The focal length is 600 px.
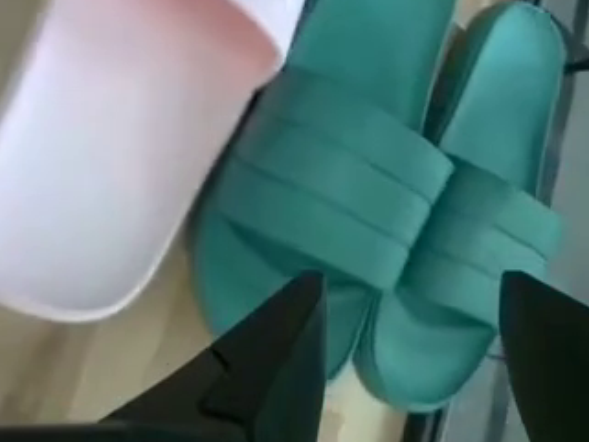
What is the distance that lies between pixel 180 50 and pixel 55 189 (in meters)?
0.078

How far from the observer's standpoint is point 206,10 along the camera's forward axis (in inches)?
10.24

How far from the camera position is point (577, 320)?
0.079m

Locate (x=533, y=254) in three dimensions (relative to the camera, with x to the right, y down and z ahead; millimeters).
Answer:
(135, 19, 324)

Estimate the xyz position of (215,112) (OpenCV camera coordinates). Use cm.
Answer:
(-3.4, -4.8, 26.8)

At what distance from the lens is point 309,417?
89 mm

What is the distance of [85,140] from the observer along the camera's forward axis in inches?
10.05

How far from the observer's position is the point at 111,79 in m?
0.259

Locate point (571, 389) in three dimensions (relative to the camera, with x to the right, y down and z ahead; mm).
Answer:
(36, 22, 75)

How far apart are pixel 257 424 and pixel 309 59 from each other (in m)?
0.239

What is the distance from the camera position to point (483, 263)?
1.004 ft

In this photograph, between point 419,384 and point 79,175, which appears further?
point 419,384

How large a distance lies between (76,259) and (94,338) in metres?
0.085

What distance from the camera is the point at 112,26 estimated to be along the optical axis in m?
0.255

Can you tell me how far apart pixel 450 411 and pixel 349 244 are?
0.211 meters

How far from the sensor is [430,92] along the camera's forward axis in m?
0.325

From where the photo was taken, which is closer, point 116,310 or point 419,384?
point 116,310

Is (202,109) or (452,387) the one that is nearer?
(202,109)

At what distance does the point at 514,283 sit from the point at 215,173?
193 millimetres

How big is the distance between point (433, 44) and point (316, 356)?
275mm

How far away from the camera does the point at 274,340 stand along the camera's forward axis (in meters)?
0.079
